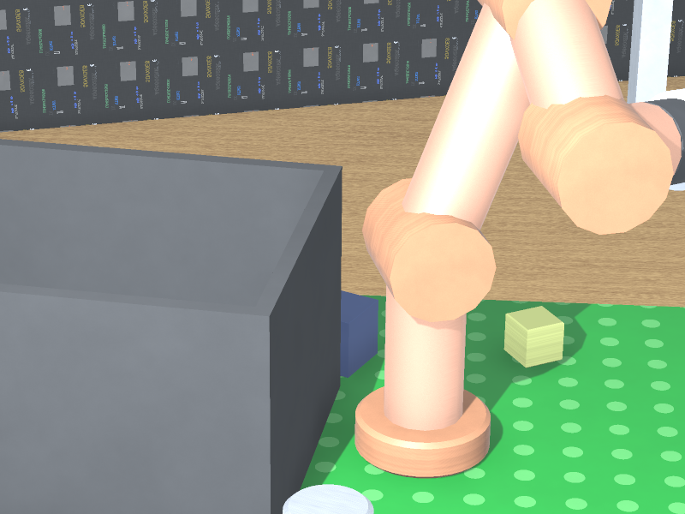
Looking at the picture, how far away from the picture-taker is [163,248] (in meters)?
1.871

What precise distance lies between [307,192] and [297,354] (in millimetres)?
195

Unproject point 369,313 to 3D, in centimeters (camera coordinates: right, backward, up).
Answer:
(2.5, -193.8, -5.3)

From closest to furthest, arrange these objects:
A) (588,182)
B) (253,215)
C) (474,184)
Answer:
1. (588,182)
2. (474,184)
3. (253,215)

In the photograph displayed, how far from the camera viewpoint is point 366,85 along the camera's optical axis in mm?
5187

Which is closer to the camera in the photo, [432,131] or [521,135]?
[521,135]

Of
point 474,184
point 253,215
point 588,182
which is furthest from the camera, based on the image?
point 253,215

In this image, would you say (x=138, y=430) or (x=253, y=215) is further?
(x=253, y=215)

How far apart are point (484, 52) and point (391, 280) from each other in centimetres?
19.9

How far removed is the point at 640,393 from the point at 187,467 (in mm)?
489

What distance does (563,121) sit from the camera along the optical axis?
1.536 meters

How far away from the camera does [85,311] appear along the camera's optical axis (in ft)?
5.182

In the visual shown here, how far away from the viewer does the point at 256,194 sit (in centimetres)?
183.1

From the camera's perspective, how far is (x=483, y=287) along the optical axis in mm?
1706

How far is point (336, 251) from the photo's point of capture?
1825 mm

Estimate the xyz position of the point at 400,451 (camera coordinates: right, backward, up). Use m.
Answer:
(0.049, -1.755, -0.164)

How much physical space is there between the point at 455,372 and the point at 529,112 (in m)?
0.275

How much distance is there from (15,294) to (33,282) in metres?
0.328

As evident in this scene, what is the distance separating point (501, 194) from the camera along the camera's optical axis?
468.1cm

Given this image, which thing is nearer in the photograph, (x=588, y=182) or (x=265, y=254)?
(x=588, y=182)

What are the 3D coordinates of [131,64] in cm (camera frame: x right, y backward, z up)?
(-51.1, -501.1, 46.5)

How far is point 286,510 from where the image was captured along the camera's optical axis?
58.76 inches

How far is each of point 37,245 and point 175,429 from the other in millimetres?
352
